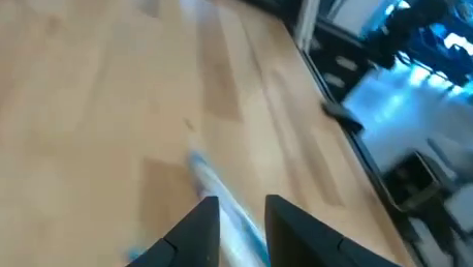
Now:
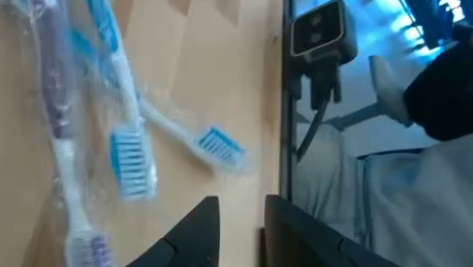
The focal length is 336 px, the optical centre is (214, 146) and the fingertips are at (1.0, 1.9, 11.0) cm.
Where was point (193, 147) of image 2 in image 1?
out of view
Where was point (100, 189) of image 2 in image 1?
out of view
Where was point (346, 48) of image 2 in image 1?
[444, 188]
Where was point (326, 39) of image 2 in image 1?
[422, 188]
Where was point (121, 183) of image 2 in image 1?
out of view
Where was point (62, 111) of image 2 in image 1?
out of view
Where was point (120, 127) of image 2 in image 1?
out of view
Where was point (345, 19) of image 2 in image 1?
[429, 165]
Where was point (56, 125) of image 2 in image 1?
out of view
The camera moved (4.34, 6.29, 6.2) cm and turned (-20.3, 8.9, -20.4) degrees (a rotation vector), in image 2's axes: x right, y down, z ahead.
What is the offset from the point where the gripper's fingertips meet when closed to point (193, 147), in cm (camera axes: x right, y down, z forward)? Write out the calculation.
Match in image 1: out of view, so can't triangulate
Depth ≈ 17.1 cm
Right of the camera = (x − centre x) × depth ÷ focal length = (193 − 214) × 17.1 ÷ 336 = -1.1 cm
Down from the camera = (y − centre y) × depth ÷ focal length = (147 − 146) × 17.1 ÷ 336 = 0.1 cm
Offset = (right, down, depth) − fingertips = (-1.1, 0.1, 17.1) − (1.0, 1.9, 11.0) = (-2.1, -1.8, 6.1) cm
Would the fingertips close on that exact spot? no
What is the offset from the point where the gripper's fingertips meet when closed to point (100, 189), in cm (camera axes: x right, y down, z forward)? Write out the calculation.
Match in image 1: out of view, so can't triangulate
Depth ≈ 13.9 cm
Right of the camera = (x − centre x) × depth ÷ focal length = (100 − 214) × 13.9 ÷ 336 = -4.7 cm
Down from the camera = (y − centre y) × depth ÷ focal length = (189 − 146) × 13.9 ÷ 336 = 1.8 cm
Offset = (right, down, depth) − fingertips = (-4.7, 1.8, 13.9) − (1.0, 1.9, 11.0) = (-5.7, -0.1, 2.9) cm
Would the fingertips close on that exact spot? no
